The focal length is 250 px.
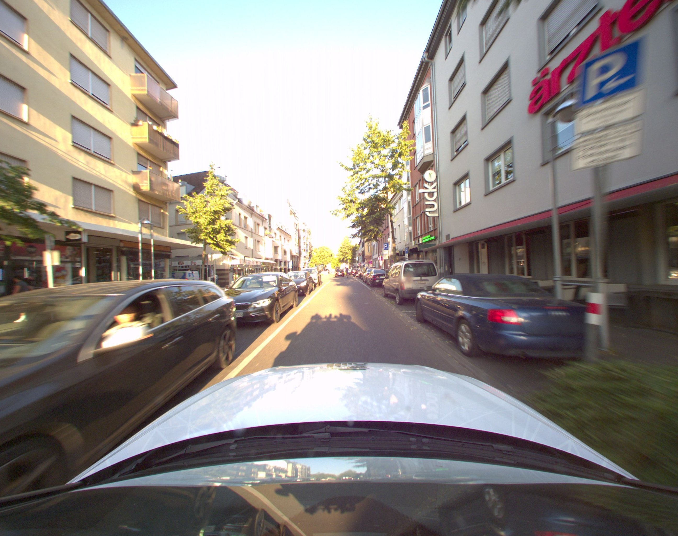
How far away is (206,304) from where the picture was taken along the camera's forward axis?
145 inches

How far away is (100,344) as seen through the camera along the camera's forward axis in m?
2.01

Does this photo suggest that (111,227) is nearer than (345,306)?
No

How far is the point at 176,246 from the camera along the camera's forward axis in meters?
18.7

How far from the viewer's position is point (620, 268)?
610 centimetres

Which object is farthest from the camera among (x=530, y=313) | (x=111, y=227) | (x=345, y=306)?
(x=111, y=227)

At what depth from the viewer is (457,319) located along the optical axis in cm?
476

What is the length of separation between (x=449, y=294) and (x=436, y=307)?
54 centimetres

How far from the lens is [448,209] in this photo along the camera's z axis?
1587 centimetres

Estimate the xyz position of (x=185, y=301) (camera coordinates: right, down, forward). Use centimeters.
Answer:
(-288, 62, 460)

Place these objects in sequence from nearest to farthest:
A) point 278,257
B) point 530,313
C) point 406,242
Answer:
point 530,313
point 406,242
point 278,257

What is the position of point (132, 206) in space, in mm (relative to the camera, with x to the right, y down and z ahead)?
(-13364, -3764, 16074)

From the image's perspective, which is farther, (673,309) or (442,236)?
(442,236)

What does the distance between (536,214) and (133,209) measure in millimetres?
21314

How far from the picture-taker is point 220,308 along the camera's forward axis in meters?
3.90

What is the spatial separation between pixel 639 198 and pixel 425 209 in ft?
54.0

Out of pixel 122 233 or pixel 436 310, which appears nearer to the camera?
pixel 436 310

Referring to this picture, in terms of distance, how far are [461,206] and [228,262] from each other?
81.5 ft

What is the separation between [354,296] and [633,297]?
10.1 m

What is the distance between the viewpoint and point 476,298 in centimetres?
434

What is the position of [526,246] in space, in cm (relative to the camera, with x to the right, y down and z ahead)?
(688, -74, 957)

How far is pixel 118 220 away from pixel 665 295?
22144 millimetres

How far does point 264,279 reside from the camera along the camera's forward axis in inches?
339
